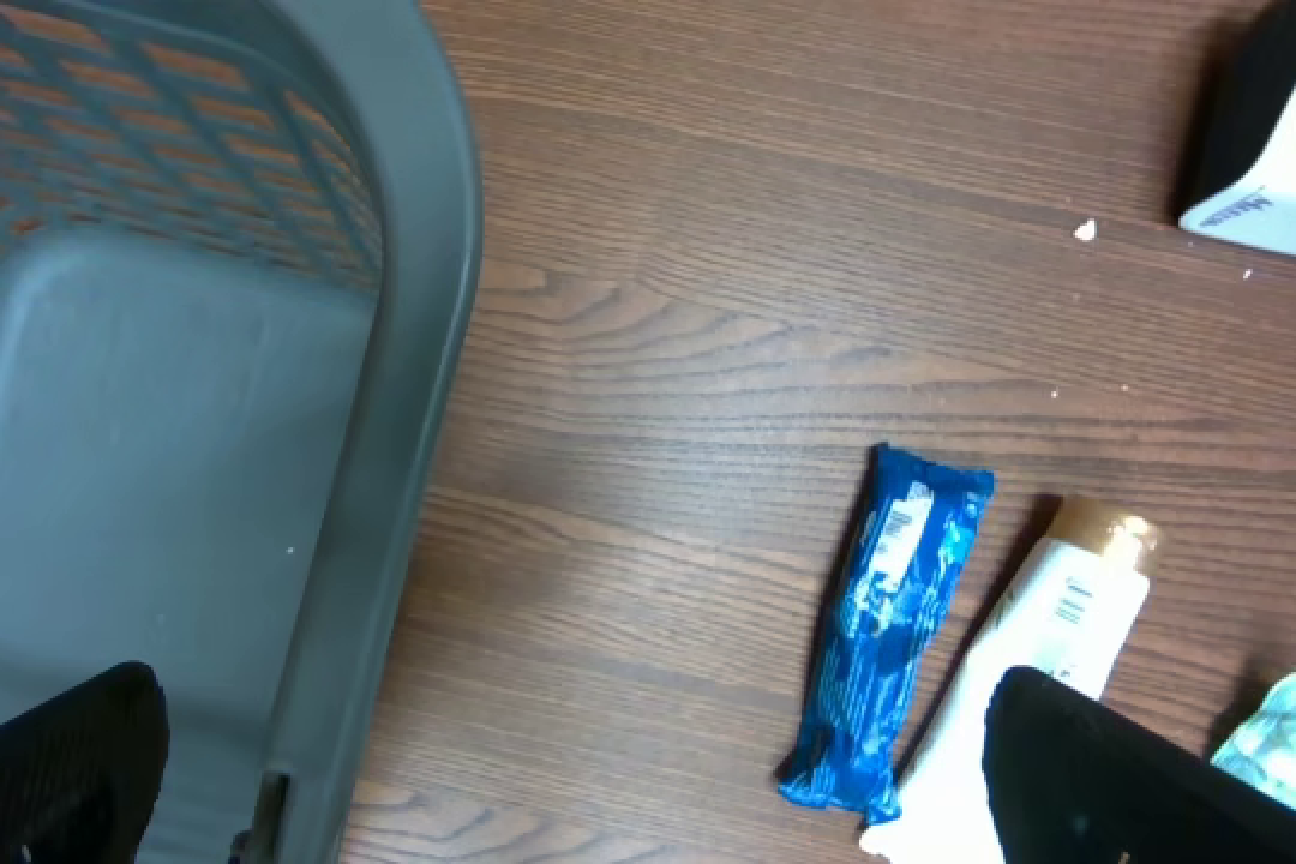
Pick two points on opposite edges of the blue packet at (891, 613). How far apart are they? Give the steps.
True size ≈ 17.8 cm
Endpoints: (836, 805), (935, 464)
Apparent size = √((935 - 836)² + (805 - 464)²) = 355 px
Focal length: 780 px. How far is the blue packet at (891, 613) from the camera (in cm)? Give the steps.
Distance from the camera = focal length · true size / apparent size = 780 · 17.8 / 355 = 39.1 cm
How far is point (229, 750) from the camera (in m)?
0.409
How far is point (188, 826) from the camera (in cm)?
40.8
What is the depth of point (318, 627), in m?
0.130
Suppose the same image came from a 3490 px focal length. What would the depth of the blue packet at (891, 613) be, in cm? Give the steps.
Distance from the camera = focal length · true size / apparent size = 3490 · 17.8 / 355 = 175.0 cm
